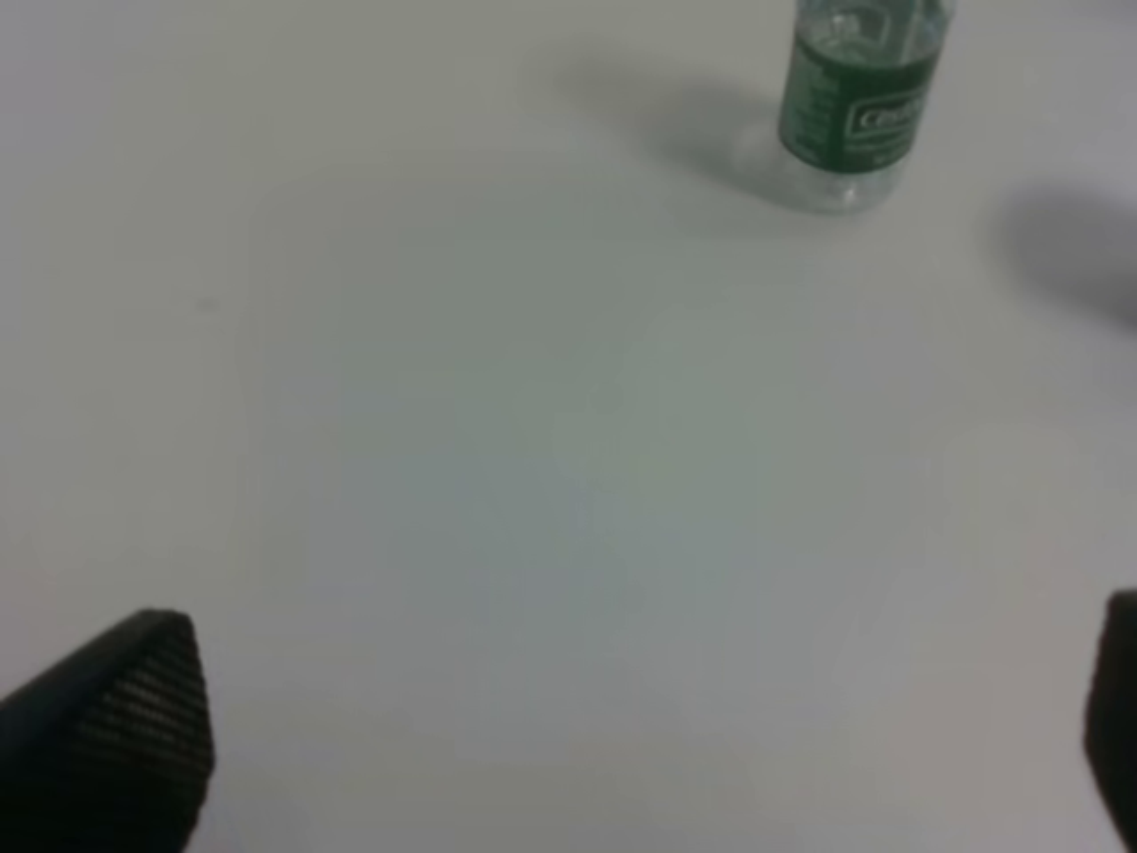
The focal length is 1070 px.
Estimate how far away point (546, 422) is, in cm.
40.4
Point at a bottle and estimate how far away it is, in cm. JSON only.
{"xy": [866, 54], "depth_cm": 40.7}
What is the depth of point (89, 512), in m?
0.38
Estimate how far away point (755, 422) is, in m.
0.41
